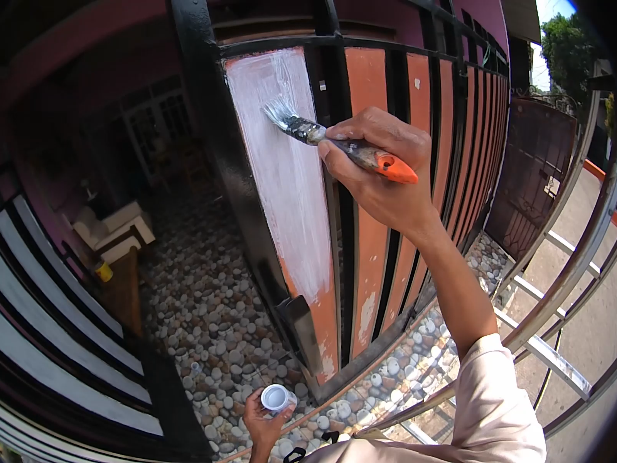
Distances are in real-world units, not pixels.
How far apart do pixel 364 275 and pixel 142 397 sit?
3.407ft

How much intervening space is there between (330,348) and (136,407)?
3.511 feet

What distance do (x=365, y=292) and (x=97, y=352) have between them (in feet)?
3.607

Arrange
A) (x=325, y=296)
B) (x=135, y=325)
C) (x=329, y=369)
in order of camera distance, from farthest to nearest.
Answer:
1. (x=135, y=325)
2. (x=329, y=369)
3. (x=325, y=296)

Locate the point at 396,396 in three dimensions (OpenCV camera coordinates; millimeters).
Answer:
(553, 981, 1099)

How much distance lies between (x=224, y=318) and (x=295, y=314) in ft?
5.002

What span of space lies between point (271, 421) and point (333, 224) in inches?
15.19

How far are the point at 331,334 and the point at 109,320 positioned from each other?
3.456 feet

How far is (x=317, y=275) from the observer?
40.9 cm

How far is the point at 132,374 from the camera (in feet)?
2.362

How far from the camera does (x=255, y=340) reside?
146.6 cm

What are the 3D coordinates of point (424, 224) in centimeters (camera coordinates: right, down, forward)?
(9.6, -0.6, 18.0)

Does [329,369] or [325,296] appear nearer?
[325,296]

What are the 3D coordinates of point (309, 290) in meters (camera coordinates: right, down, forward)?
(0.002, 0.105, 0.415)

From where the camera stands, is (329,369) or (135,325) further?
(135,325)

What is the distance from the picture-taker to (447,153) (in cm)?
57.8

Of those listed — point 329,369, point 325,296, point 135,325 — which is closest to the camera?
point 325,296

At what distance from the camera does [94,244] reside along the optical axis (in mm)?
1774

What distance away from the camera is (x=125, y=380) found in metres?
0.614

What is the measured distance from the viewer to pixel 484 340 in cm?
21.2

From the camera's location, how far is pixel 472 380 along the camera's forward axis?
0.640ft

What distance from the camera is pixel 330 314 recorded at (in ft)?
1.692
